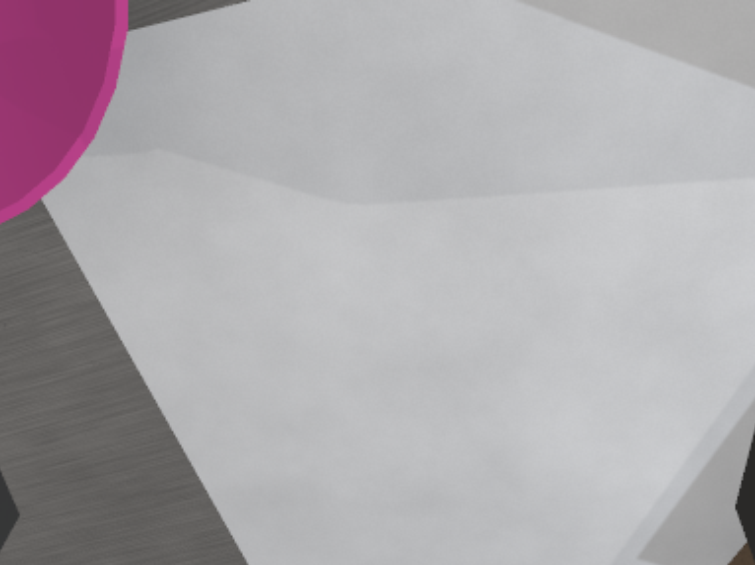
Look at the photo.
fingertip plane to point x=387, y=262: 15.9 cm
